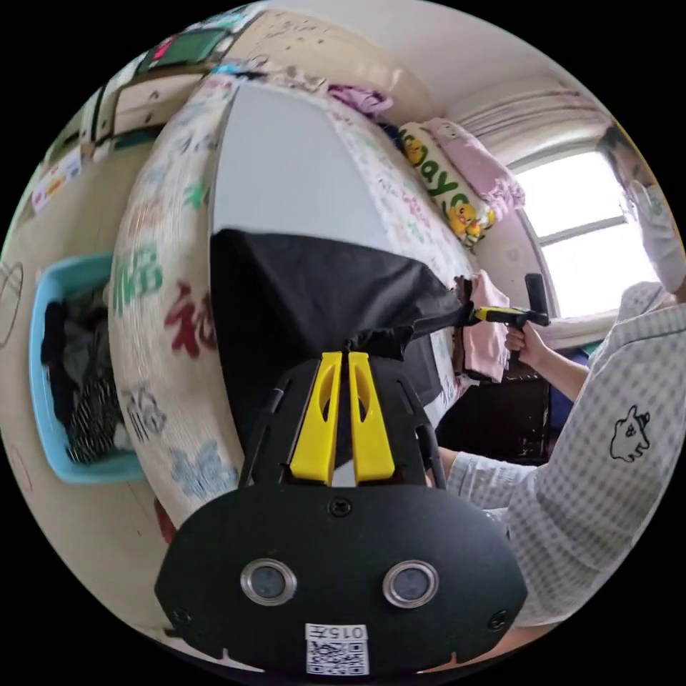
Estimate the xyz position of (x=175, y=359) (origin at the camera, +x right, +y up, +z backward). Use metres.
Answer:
(-0.209, -0.011, -0.191)

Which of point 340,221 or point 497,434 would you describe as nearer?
point 340,221

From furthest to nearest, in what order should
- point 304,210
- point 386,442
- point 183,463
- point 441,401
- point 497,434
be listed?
point 497,434 → point 441,401 → point 304,210 → point 183,463 → point 386,442

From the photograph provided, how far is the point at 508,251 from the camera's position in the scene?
1.167 metres

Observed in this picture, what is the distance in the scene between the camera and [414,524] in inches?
1.56

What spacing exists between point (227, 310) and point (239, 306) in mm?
17

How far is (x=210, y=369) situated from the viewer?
217mm

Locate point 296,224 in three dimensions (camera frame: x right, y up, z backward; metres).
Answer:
(-0.092, 0.234, -0.324)

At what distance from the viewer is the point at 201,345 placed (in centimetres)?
21.5

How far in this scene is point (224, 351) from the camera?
22.5 cm

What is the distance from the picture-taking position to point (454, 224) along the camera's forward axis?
3.301ft

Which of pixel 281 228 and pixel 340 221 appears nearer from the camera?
pixel 281 228

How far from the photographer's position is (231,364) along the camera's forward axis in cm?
22.6

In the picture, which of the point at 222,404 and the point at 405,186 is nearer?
the point at 222,404

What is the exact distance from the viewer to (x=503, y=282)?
1.265 meters

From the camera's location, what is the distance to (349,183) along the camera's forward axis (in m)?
0.462

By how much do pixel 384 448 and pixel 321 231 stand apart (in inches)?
15.83

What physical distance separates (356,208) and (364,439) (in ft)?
1.828

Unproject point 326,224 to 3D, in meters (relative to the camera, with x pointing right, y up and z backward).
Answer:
(-0.042, 0.263, -0.370)

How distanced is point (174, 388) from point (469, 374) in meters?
0.796

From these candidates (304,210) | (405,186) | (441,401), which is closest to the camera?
(304,210)

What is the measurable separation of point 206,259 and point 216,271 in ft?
0.124

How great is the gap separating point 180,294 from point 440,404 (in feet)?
2.087
